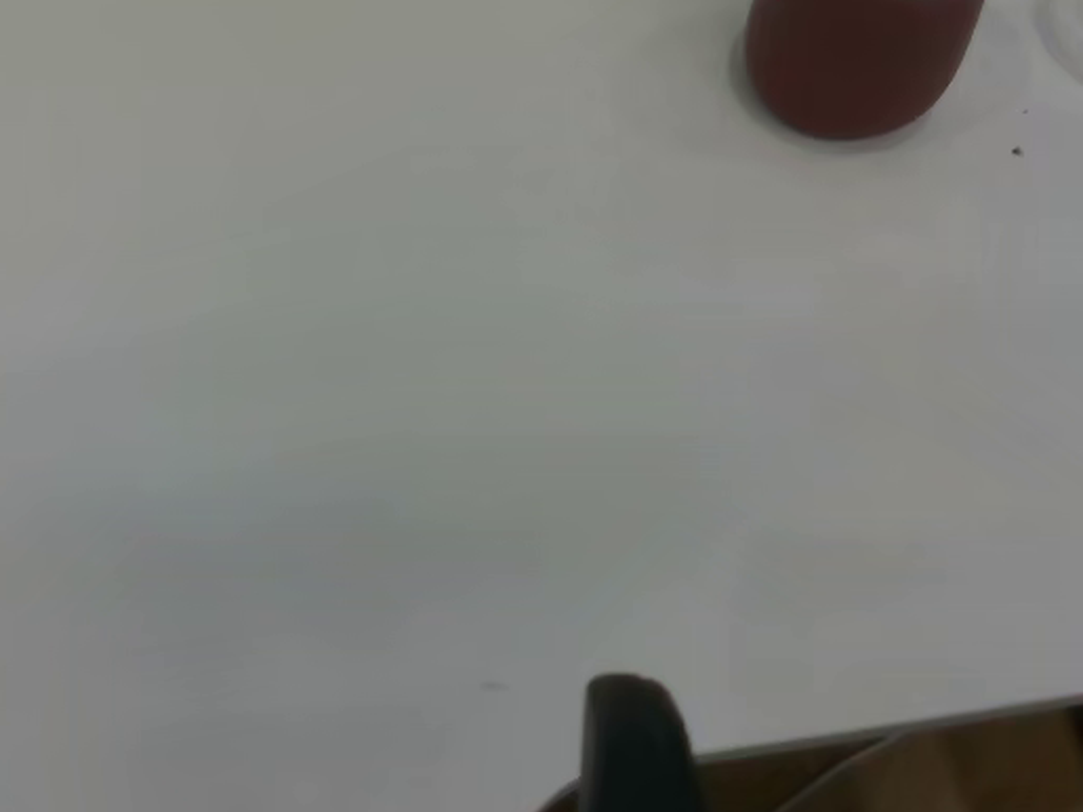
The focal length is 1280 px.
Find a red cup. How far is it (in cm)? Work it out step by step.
Position in the image: (856, 34)
Opposite edges: (745, 45), (966, 45)
Size in the image = 966 - 745 = 221 px
Actual size ~ 8.9 cm
Depth = focal length * actual size / size in the image = 1280 * 8.9 / 221 = 51.5 cm
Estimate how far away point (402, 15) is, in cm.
59.7
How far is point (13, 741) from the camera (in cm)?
45.2
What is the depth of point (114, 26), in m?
0.590
